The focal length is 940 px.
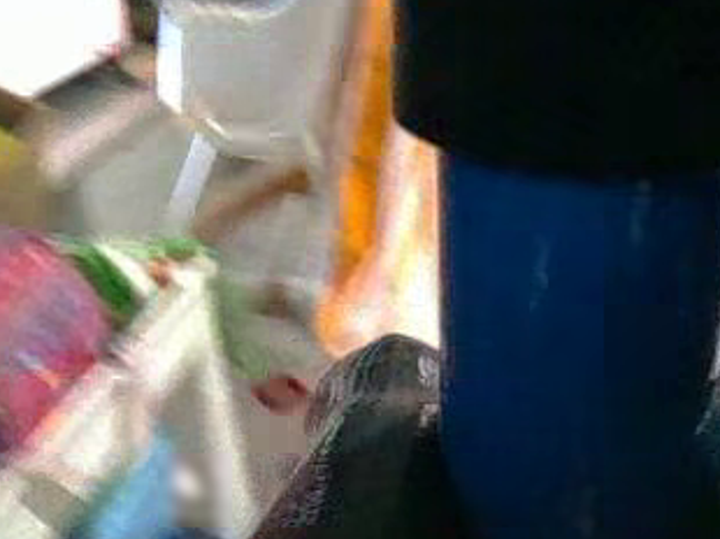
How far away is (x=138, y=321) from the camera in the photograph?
96.8cm

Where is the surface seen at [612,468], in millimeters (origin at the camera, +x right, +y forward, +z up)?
(17, 63, -14)

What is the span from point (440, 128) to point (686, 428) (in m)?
0.027

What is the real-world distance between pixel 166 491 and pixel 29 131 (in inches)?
17.86

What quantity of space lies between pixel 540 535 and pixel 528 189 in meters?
0.026

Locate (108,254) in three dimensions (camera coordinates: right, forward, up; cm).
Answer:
(-25.5, 100.1, 1.4)

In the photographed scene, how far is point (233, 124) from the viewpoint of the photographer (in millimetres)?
1095

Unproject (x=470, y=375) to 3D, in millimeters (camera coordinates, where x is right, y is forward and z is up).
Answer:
(8, 64, -7)

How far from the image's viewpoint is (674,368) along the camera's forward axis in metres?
0.061

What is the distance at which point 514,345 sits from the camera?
2.40 inches

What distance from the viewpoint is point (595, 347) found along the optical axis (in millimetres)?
60

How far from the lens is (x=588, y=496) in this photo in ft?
0.208

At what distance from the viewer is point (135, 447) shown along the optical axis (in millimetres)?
924

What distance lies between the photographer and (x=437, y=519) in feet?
0.215

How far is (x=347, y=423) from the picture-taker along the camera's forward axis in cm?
7.2
